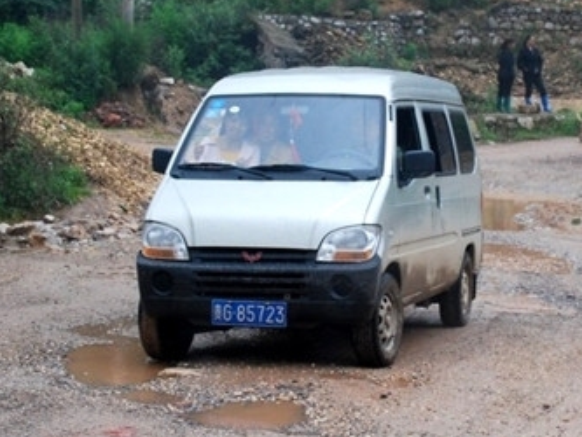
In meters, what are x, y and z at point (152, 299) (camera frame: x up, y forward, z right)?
(-0.54, 9.51, -0.91)

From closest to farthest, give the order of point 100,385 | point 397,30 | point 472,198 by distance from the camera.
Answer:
point 100,385
point 472,198
point 397,30

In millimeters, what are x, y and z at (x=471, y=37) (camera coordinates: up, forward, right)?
(5456, 43377, 5430)

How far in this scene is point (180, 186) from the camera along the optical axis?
1001cm

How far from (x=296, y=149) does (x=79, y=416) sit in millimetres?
2840

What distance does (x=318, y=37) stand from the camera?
3999 centimetres

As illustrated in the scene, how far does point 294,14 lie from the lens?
4149 centimetres

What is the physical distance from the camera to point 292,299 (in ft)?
30.6

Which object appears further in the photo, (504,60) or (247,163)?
(504,60)

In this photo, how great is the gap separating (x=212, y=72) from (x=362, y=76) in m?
26.6

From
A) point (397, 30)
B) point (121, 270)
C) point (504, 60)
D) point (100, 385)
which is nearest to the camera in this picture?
point (100, 385)

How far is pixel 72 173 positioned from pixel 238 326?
10.7 m

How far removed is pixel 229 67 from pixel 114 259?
22026mm

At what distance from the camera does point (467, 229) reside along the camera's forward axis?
12160 mm

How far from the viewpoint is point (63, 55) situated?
31006 mm

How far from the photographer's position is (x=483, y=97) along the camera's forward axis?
37.4 meters

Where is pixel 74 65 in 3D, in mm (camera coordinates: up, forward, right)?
(3300, 31005, -4676)

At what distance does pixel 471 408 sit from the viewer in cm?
872

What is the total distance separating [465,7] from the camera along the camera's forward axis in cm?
4620

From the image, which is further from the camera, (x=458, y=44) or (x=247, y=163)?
(x=458, y=44)

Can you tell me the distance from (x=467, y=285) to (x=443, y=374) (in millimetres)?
2657

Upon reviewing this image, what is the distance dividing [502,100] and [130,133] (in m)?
9.68
